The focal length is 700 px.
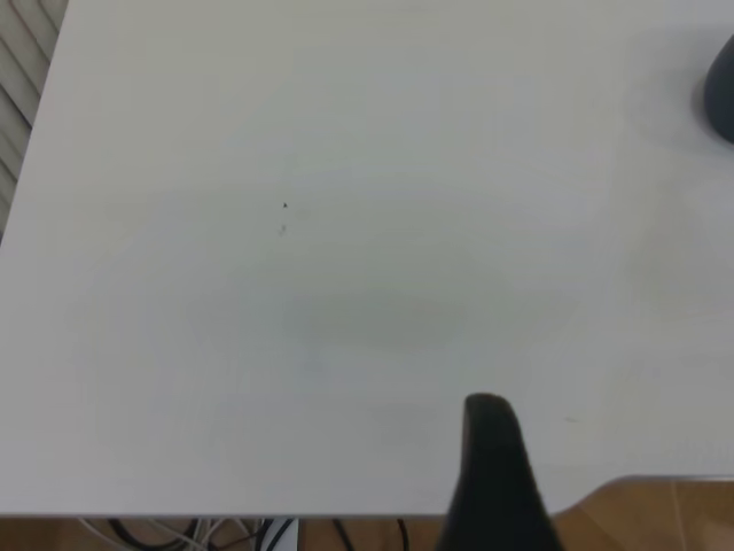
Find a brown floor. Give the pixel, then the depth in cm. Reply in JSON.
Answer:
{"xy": [665, 517], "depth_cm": 132.3}

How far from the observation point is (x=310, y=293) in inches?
20.26

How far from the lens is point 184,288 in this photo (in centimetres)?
51.9

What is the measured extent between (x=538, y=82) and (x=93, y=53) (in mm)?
388

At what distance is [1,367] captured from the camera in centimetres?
49.6

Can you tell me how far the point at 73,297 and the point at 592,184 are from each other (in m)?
0.401

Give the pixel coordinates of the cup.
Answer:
(723, 98)

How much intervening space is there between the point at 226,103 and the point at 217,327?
0.675ft

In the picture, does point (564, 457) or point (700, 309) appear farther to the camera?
point (700, 309)

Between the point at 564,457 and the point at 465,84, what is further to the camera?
the point at 465,84

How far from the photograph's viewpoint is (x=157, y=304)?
514mm

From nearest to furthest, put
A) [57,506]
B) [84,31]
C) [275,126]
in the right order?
1. [57,506]
2. [275,126]
3. [84,31]

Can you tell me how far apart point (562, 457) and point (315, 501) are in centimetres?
16.1

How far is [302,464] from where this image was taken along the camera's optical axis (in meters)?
0.460

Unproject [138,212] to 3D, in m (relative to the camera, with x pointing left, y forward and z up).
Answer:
(0.184, 0.550, 0.055)

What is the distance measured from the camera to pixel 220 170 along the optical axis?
566mm

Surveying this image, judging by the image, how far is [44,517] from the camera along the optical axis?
452 millimetres

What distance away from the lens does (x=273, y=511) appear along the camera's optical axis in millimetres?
448

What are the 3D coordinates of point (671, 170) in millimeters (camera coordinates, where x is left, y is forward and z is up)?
(-232, 554, 89)
